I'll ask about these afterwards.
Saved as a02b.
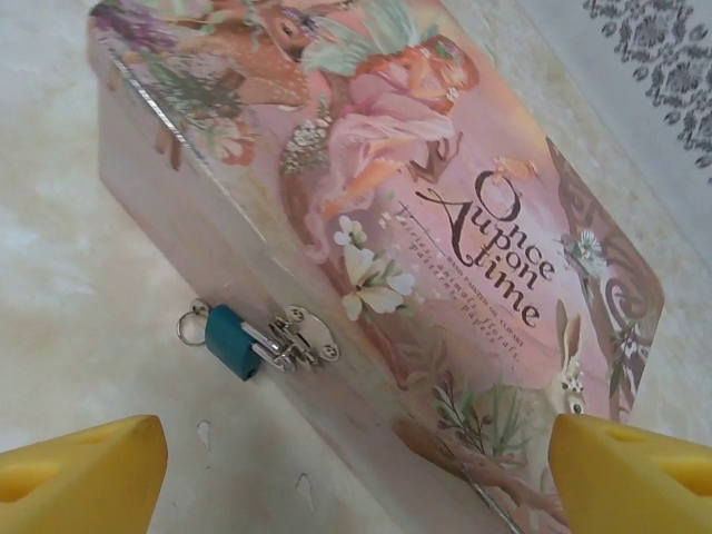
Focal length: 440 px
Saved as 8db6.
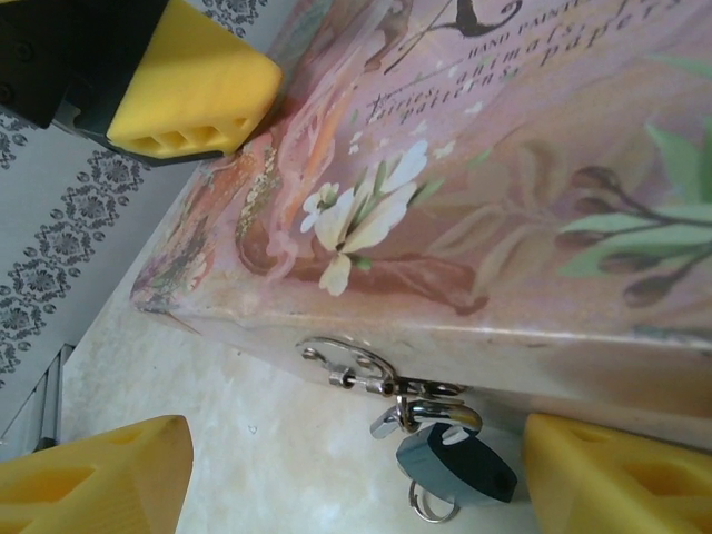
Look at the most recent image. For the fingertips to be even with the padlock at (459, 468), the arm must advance 0.6 cm.
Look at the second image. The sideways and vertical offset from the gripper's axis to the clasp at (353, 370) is 0.1 cm left and 1.9 cm up.
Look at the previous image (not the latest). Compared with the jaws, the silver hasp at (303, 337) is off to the left.
